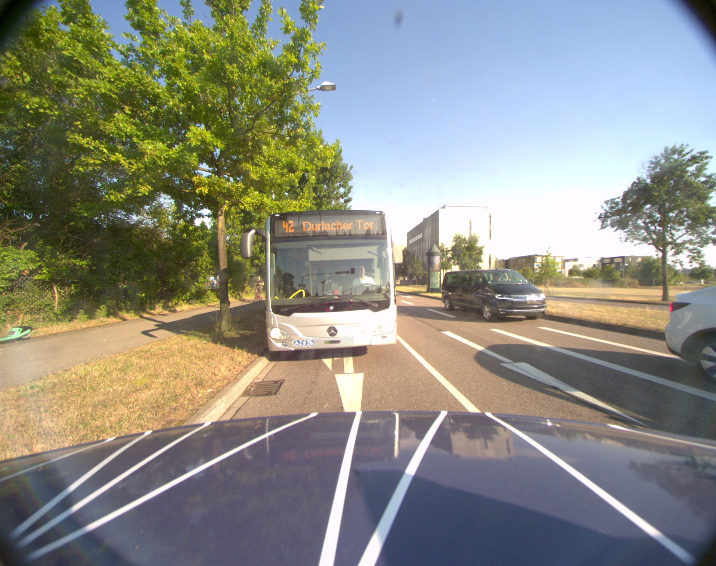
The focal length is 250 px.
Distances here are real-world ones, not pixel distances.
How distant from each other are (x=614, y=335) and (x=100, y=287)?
1589 cm

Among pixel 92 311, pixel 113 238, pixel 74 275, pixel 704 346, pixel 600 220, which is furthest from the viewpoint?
pixel 600 220

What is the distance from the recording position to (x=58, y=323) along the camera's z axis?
23.4ft

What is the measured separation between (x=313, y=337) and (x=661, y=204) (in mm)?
24677

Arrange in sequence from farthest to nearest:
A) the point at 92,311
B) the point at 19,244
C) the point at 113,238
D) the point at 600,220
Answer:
1. the point at 600,220
2. the point at 113,238
3. the point at 92,311
4. the point at 19,244

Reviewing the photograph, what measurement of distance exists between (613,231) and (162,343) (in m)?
29.9

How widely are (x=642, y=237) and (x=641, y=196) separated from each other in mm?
5543

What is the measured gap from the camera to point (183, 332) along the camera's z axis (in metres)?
7.88

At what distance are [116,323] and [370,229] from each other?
31.6ft

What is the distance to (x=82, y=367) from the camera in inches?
182

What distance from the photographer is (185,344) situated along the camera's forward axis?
6248 mm

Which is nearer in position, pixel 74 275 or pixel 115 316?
pixel 74 275

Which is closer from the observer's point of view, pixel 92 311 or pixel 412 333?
pixel 412 333

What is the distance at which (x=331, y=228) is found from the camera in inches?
186

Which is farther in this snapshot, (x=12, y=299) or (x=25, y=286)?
(x=25, y=286)

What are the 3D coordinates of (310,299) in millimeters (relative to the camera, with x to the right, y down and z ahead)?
(-1370, 399, 7056)

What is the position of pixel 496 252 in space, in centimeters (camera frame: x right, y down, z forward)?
(4246, -1039, 7805)

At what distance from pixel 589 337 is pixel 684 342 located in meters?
3.43

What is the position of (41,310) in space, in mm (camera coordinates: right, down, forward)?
(-8577, 655, 6771)

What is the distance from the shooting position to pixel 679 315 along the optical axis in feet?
12.3

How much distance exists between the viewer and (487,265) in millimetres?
78026

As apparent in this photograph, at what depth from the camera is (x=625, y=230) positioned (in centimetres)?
2109

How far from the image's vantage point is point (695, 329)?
3563mm
